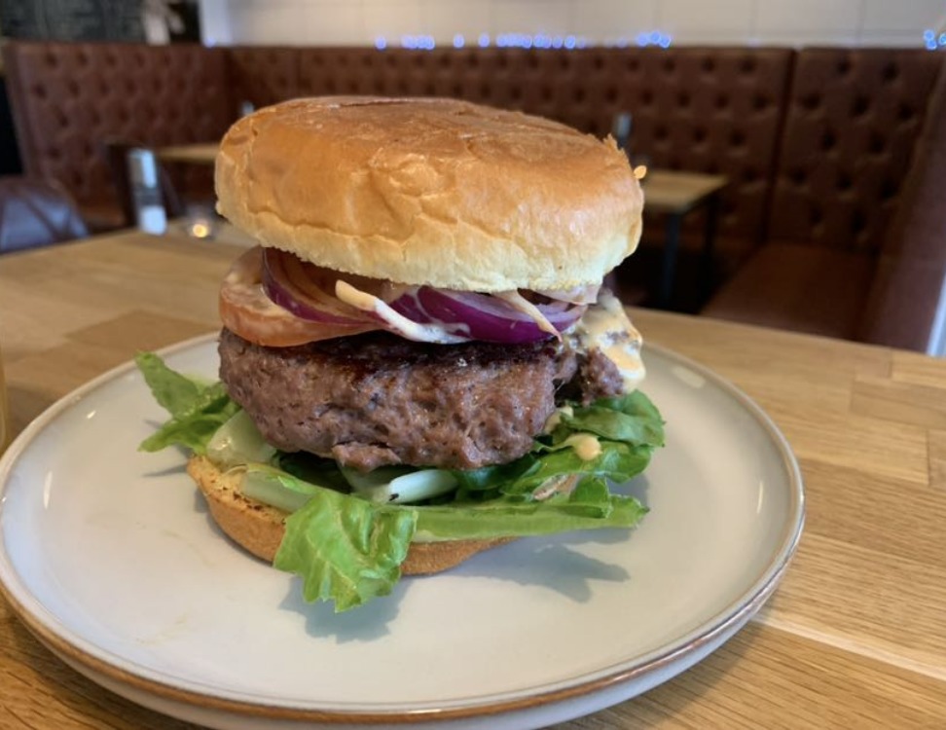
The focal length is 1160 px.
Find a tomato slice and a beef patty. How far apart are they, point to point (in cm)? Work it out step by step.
Tomato slice: pixel (267, 312), depth ≈ 30.4 cm
Beef patty: pixel (400, 396), depth ≈ 29.0 cm
Gap across the image ≈ 4.2 cm
Depth gap = 30.4 - 29.0 = 1.4 cm
Distance = √(gap across the image² + depth gap²) = √(4.2² + 1.4²) = 4.4 cm
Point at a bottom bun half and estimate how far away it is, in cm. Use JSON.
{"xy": [272, 520], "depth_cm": 28.7}
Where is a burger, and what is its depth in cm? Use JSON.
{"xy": [415, 342], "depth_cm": 30.0}
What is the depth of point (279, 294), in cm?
30.5
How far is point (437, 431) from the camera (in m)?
0.29
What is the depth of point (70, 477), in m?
0.32
